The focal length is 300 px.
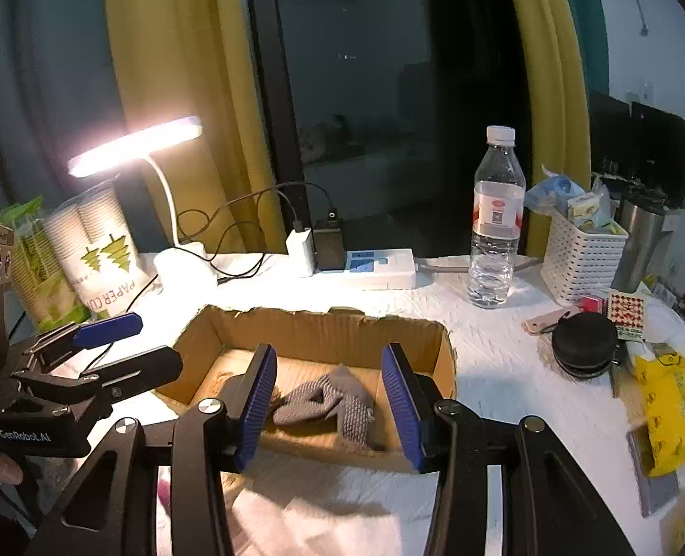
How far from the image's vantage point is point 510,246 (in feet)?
0.98

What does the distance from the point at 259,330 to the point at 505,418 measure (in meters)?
0.27

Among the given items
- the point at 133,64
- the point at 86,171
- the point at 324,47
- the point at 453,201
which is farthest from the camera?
the point at 453,201

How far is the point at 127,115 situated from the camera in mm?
410

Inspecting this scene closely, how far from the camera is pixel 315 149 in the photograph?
2.510 feet

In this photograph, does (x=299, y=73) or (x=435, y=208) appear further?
(x=435, y=208)

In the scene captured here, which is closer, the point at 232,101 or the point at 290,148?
the point at 232,101

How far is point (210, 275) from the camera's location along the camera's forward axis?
458 millimetres

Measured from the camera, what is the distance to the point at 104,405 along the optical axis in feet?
0.28

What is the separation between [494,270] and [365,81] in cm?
64.5

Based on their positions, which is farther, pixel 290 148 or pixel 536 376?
pixel 290 148

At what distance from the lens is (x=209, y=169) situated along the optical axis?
52.6 cm

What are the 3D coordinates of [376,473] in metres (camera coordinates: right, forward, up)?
(0.030, 0.207, -0.164)

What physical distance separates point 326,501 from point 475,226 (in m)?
0.32

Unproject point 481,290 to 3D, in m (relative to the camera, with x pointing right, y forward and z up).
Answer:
(0.178, 0.349, -0.016)

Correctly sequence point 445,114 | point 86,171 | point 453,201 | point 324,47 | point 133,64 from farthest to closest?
1. point 453,201
2. point 445,114
3. point 324,47
4. point 133,64
5. point 86,171

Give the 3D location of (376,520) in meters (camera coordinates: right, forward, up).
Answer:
(0.028, 0.164, -0.181)

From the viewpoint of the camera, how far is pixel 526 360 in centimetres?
27.5

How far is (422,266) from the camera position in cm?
45.0

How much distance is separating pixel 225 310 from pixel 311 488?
205mm

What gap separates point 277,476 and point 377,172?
0.81m

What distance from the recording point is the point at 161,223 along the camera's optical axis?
1.877 feet

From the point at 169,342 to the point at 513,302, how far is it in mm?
480
